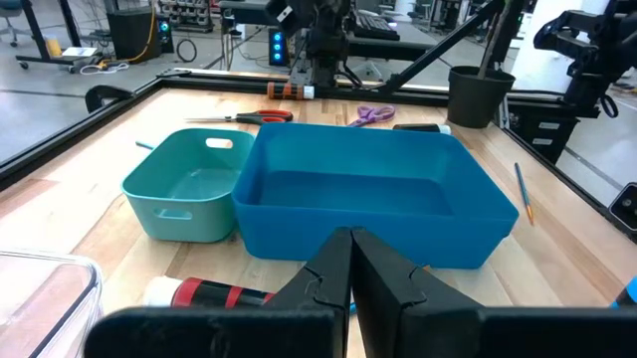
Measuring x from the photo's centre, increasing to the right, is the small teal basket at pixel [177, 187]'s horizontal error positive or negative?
Negative.

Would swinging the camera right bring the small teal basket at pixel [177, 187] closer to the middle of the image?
No.

